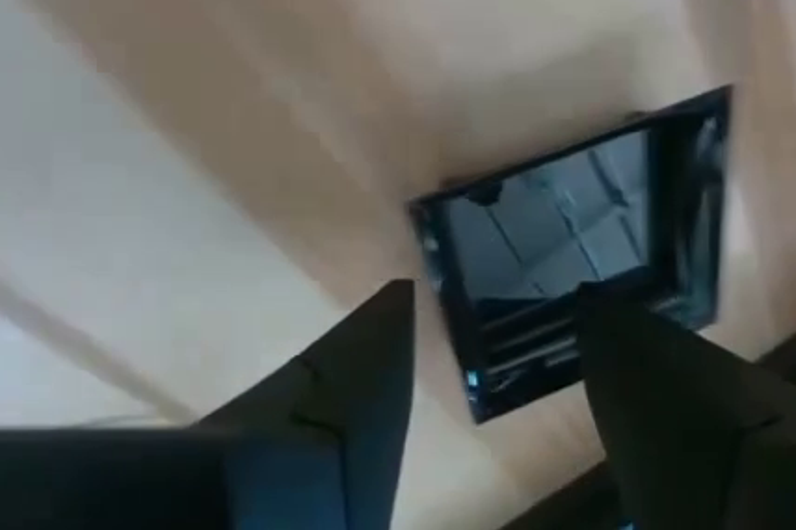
**Guess how far the square black plate at (x=579, y=246) is from the lens. I need it in cm. Format: JSON**
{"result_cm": 13.5}

**State the lateral offset of the square black plate at (x=579, y=246) with respect to the gripper tips. I need it in cm. Format: JSON Count right as positive.**
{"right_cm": 2.0}

